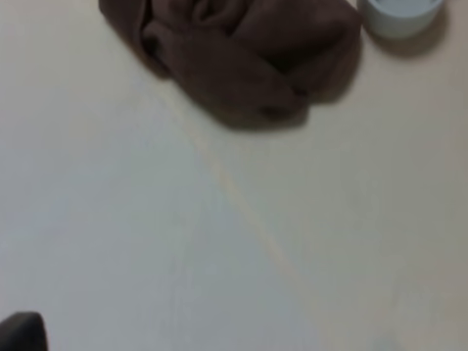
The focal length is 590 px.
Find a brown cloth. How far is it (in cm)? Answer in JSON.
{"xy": [253, 34], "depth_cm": 35.5}
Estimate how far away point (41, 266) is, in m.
0.387
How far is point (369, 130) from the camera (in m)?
0.388
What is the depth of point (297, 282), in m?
0.381
